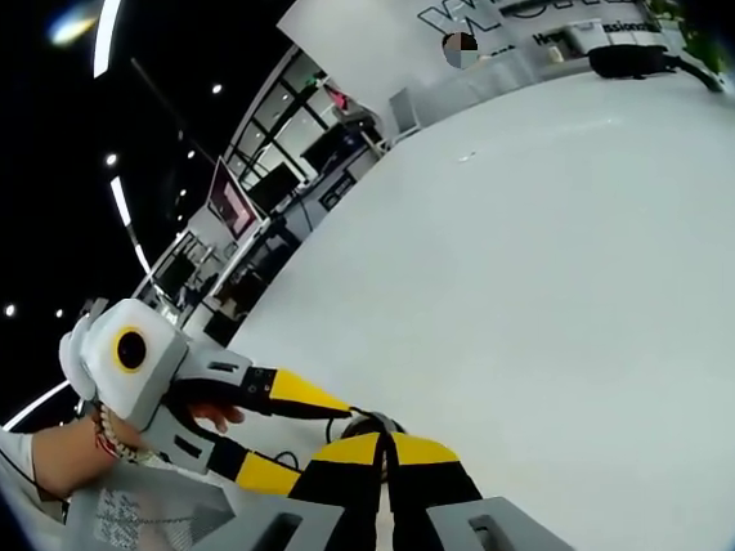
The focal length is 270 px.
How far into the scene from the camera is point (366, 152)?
7.467 feet

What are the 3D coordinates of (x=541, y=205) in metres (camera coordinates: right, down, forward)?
(0.159, -0.069, 0.211)

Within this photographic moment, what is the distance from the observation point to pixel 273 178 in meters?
2.51

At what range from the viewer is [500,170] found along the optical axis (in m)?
0.31

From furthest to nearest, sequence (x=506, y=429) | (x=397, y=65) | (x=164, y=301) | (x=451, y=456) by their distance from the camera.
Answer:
(x=164, y=301) → (x=397, y=65) → (x=506, y=429) → (x=451, y=456)

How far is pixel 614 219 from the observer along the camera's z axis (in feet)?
0.46

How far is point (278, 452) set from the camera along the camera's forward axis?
198 mm

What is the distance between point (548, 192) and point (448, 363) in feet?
0.64

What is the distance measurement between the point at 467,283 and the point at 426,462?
0.15m

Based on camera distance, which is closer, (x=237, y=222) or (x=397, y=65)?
(x=237, y=222)

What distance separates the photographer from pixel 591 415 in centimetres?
8.1

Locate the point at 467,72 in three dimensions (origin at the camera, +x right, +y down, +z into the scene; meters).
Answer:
(0.601, -1.320, 1.306)

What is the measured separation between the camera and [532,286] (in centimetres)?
16.0

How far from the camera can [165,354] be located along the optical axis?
0.14 metres

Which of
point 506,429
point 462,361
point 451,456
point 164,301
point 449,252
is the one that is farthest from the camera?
point 164,301

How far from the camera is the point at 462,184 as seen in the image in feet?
1.14

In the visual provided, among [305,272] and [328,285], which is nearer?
[328,285]

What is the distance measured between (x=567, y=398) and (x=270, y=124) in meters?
4.40

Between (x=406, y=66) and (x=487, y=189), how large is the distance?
2.13m

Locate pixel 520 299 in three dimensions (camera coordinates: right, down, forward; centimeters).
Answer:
(10.1, 1.4, 16.0)

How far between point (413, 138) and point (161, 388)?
1.06m

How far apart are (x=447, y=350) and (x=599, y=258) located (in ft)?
0.41

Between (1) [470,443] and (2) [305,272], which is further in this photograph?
(2) [305,272]
